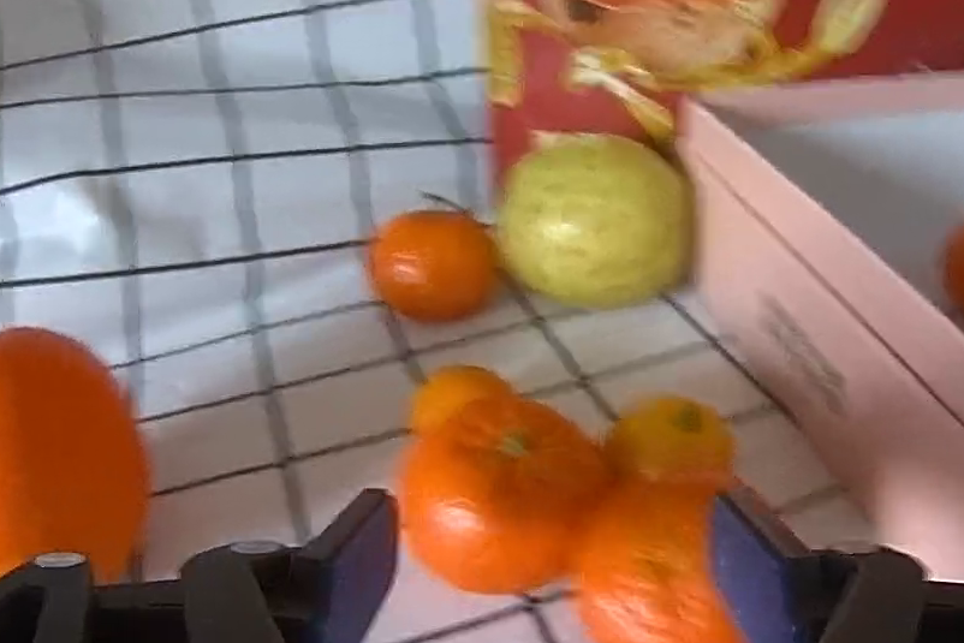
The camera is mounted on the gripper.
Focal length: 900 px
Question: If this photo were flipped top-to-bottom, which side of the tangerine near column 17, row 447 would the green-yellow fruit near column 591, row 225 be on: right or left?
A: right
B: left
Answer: A

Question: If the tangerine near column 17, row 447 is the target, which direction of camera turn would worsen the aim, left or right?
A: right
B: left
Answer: A

